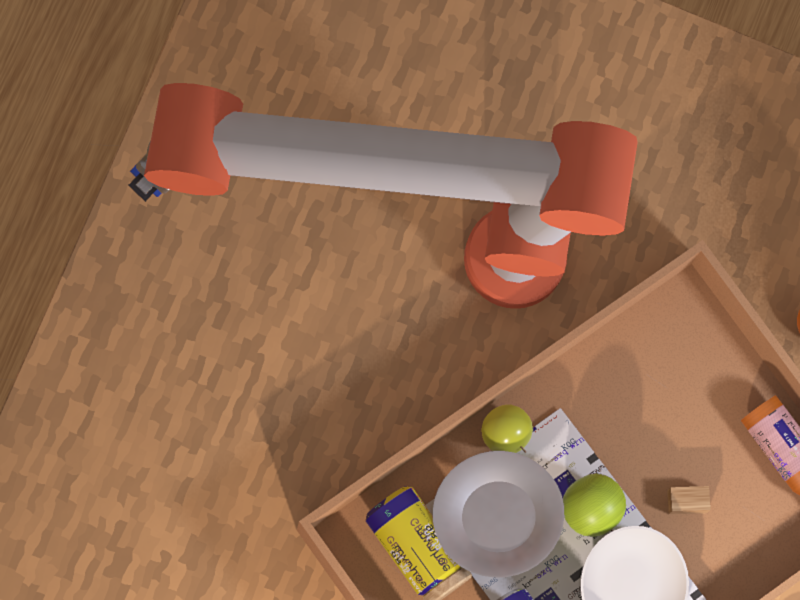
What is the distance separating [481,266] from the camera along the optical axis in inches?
155.67

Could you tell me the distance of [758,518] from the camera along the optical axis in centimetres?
394.5

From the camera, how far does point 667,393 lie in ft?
13.024

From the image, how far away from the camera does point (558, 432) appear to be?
12.935 feet

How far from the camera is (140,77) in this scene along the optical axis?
4.642m

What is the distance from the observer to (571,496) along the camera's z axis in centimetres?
385.9

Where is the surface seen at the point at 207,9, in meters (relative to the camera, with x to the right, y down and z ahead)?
(-0.239, -0.361, 4.035)

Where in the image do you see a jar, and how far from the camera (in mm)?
(415, 544), 3839 mm

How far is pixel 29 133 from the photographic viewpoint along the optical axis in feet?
15.134

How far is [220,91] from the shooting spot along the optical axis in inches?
142.39

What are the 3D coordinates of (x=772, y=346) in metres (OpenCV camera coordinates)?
(0.450, 0.056, 3.917)

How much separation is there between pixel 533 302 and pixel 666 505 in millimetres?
295

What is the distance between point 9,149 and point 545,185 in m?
1.277

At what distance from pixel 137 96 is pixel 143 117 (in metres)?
0.642

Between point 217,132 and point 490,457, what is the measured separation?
0.558 metres

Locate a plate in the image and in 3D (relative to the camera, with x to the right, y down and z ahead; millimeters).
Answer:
(498, 514), at (117, 255, 3866)
